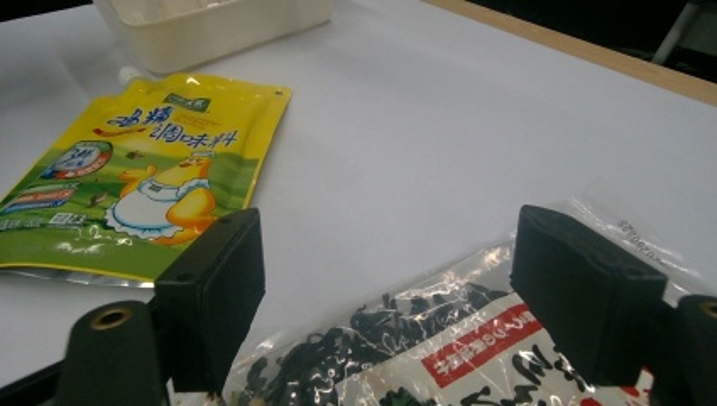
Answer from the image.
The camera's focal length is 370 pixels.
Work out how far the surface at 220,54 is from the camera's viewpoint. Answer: 35.4 centimeters
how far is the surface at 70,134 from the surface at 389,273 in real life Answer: 24.3 centimeters
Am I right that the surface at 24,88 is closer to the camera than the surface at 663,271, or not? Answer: No
